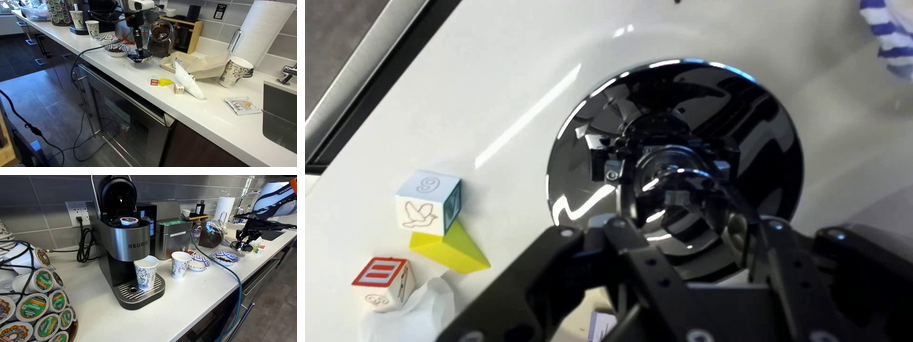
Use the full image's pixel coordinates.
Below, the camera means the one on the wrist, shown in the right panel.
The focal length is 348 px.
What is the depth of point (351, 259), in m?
0.293
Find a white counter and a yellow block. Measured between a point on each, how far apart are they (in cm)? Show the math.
White counter: at (505, 80), depth ≈ 20.8 cm
Yellow block: at (449, 249), depth ≈ 25.6 cm
Difference across the image ≈ 12.5 cm
Depth difference = 25.6 - 20.8 = 4.8 cm
Straight-line distance = sqrt(difference across the image^2 + depth difference^2) = sqrt(12.5^2 + 4.8^2) = 13.4 cm
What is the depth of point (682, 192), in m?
0.150
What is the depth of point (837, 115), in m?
0.217
